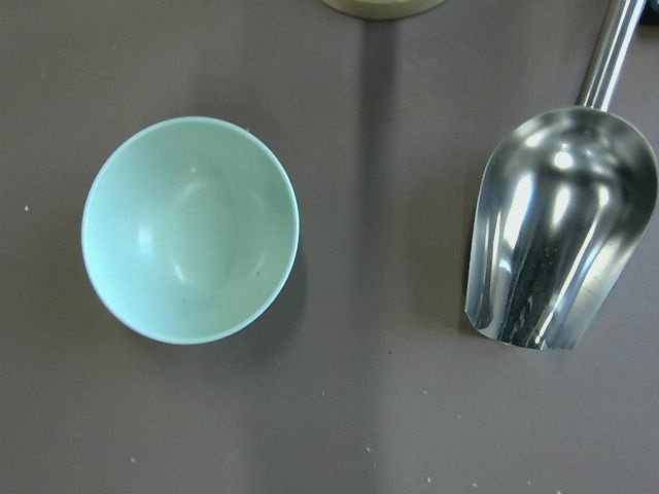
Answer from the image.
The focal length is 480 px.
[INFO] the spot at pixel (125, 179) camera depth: 0.308 m
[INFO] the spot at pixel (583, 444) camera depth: 0.303 m
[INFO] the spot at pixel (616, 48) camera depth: 0.312 m
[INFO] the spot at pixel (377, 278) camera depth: 0.325 m
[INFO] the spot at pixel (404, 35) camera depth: 0.334 m
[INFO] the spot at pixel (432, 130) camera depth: 0.327 m
